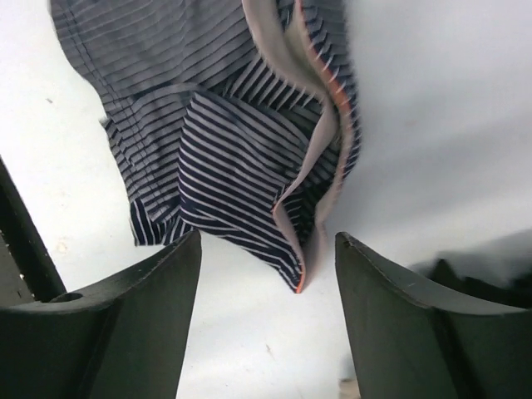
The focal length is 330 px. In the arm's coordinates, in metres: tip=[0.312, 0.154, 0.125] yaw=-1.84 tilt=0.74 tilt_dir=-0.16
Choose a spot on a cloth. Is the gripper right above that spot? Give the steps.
Cloth: at (228, 96)
Where the gripper would land: (280, 206)
Gap right in the image ≈ -0.040 m
Gap up in the image ≈ 0.079 m
Image right, in the arm's axes = (cos(yaw), sin(yaw)) = (cos(-1.84), sin(-1.84)) = (-0.266, -0.964)
Image up, in the arm's axes = (-sin(yaw), cos(yaw)) = (0.964, -0.266)
Move = gap right × image right + gap up × image up = -0.040 × (-0.266, -0.964) + 0.079 × (0.964, -0.266) = (0.087, 0.018) m
Goal = tip + move = (0.312, 0.154) + (0.087, 0.018) = (0.399, 0.172) m
Distance to move = √(0.087² + 0.018²) = 0.089 m
Lined up (within 0.02 m)? 0.089 ≥ 0.02, so no
